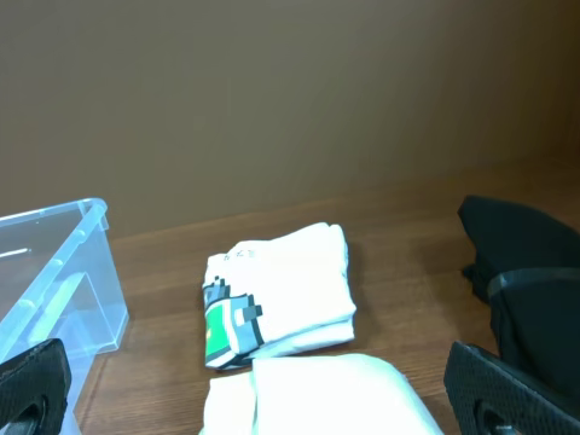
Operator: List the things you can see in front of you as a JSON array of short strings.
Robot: ["clear plastic container", "folded white cloth with a dark and green print", "white cloth", "black fabric item", "brown wooden surface", "two black gripper fingers"]
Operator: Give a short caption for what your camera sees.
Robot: White cloths on a wooden surface between a clear plastic bin and a black fabric item.
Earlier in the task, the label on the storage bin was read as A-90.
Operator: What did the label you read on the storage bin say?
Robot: It said A-90.
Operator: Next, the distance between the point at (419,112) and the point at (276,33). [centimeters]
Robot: 24.0
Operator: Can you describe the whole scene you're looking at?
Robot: A folded white cloth with a dark and green print lies on a brown wooden surface, with another white cloth nearer to me. A clear plastic container stands on the left and something made of black fabric is on the right. The black fingers of my gripper show at the bottom corners, and a plain brownish wall is behind everything.
